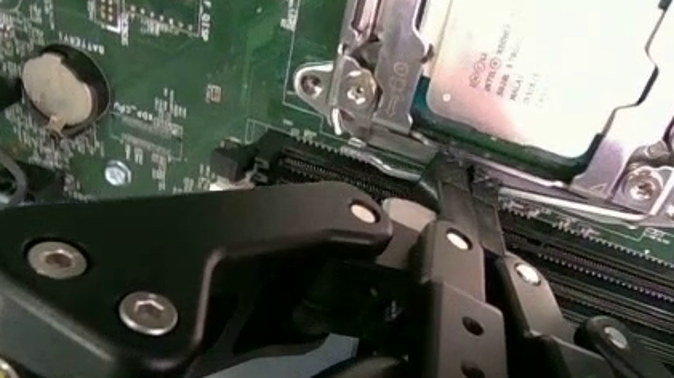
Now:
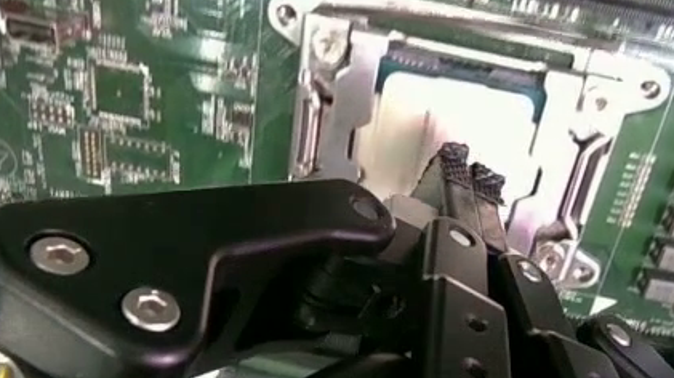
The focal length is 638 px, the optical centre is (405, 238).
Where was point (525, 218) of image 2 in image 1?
[623, 135]
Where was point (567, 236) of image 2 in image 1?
[671, 161]
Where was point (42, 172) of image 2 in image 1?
[50, 9]
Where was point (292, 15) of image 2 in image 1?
out of view
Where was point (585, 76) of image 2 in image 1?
out of view
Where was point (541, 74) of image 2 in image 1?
out of view
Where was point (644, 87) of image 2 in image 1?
out of view
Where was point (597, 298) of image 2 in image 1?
out of view
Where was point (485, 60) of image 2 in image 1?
out of view
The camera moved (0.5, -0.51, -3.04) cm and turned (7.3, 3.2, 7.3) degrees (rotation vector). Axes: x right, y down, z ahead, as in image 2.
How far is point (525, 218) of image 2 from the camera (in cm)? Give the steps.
Match in image 1: (623, 135)
Lens distortion: small
Corrected for the turn = (623, 135) rotated by (-7.3, -3.2, -7.3) degrees = (572, 194)
Parallax in x = 572 - 525 = 47 px
Pixels from centre = 572 - 405 = 167 px
Depth = (focal length * move right - pixels from centre * move ahead) / parallax = (638 * 0.5 - 167 * (-3.04)) / 47 = (319 - (-507.68)) / 47 = 826.68 / 47 = 17.6 cm
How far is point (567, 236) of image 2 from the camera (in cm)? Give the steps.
Match in image 1: (671, 161)
Lens distortion: small
Corrected for the turn = (671, 161) rotated by (-7.3, -3.2, -7.3) degrees = (621, 213)
Parallax in x = 621 - 567 = 54 px
Pixels from centre = 621 - 405 = 216 px
Depth = (focal length * move right - pixels from centre * move ahead) / parallax = (638 * 0.5 - 216 * (-3.04)) / 54 = (319 - (-656.64)) / 54 = 975.64 / 54 = 18.1 cm
